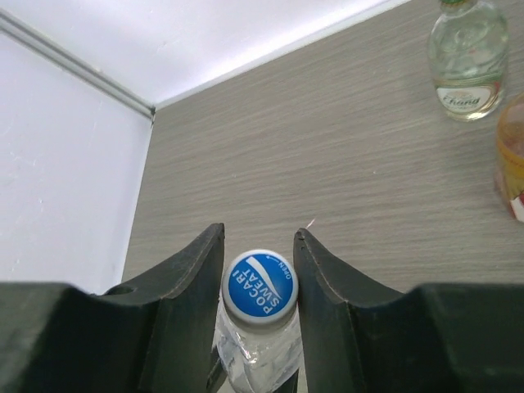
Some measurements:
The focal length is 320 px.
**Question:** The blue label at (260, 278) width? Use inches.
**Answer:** roughly 1.0 in

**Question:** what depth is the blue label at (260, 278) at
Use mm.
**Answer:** roughly 122 mm

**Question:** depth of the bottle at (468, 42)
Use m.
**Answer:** roughly 0.275 m

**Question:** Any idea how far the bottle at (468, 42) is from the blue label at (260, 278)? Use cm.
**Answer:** roughly 28.7 cm

